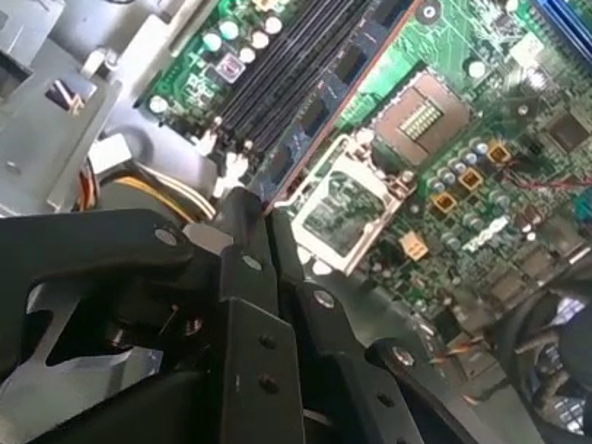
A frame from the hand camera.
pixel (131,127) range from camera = 30.7 centimeters
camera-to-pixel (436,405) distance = 10.5 centimeters
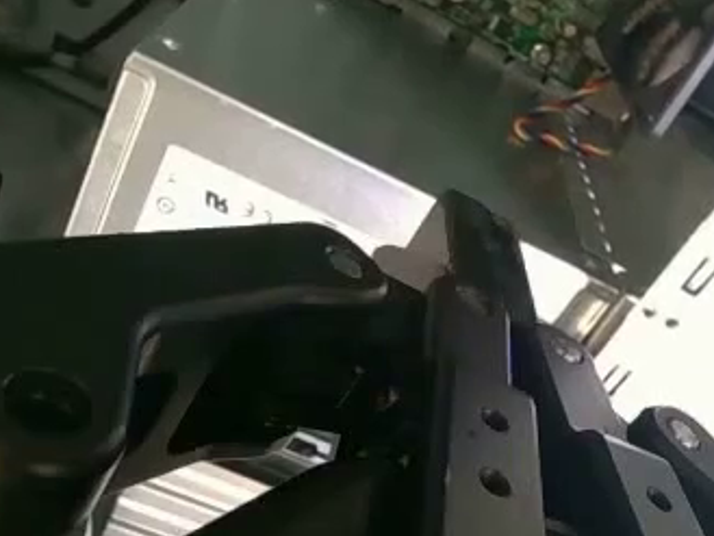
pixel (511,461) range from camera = 8.5 centimeters
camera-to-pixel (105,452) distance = 7.1 centimeters
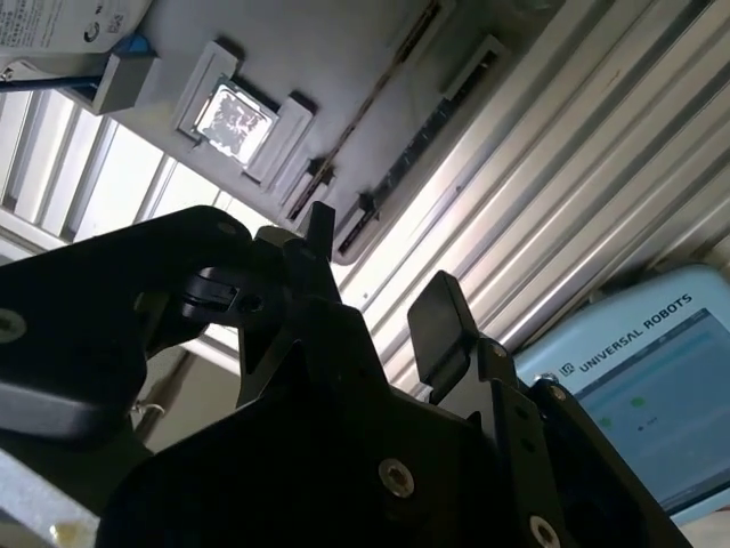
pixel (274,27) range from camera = 23.7 centimeters
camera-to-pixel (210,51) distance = 23.5 centimeters
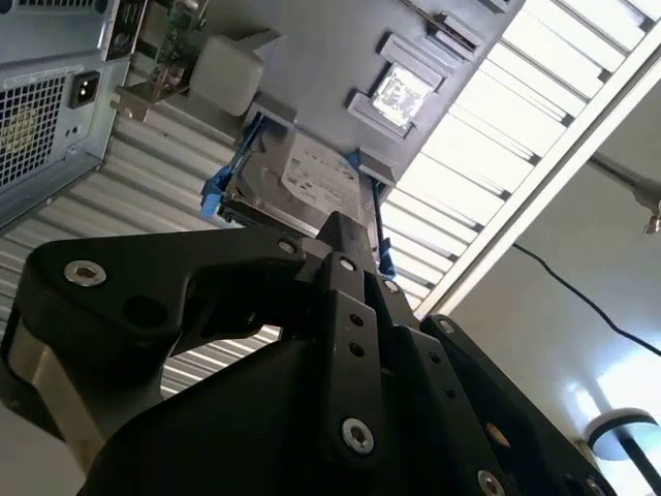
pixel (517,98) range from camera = 33.4 centimeters
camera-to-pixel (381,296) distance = 11.1 centimeters
